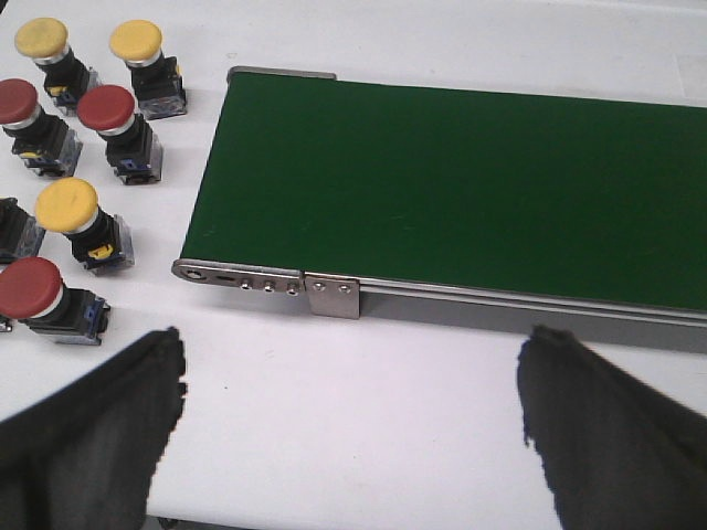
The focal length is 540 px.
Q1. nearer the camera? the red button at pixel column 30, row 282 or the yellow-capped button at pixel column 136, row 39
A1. Should be the red button.

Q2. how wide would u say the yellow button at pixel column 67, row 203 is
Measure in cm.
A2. About 3.8 cm across.

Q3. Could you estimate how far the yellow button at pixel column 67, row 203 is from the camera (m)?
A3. Approximately 0.341 m.

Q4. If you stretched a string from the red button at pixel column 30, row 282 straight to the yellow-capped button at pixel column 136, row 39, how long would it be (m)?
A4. About 0.191 m apart.

